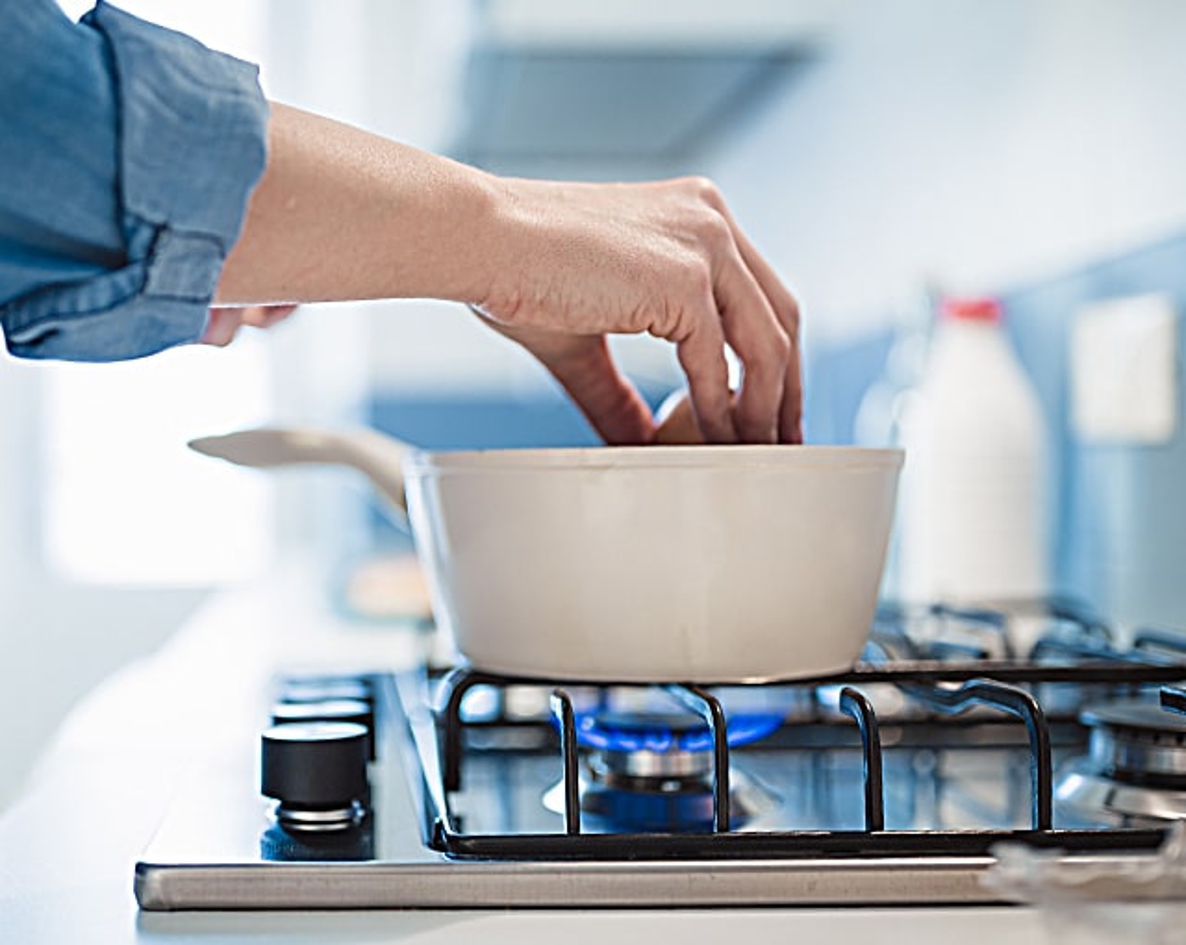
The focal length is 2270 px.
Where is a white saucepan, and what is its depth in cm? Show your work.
Pixel: (630, 553)
Opposite edges: (197, 447), (875, 580)
Size in pixels = √((875 − 197)² + (580 − 447)²) = 691 px
Physical size ≈ 25.0 cm
Depth = focal length × physical size / size in pixels = 2270 × 25.0 / 691 = 82.1 cm
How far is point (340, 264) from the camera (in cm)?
75.1
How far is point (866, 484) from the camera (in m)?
0.837
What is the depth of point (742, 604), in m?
0.816
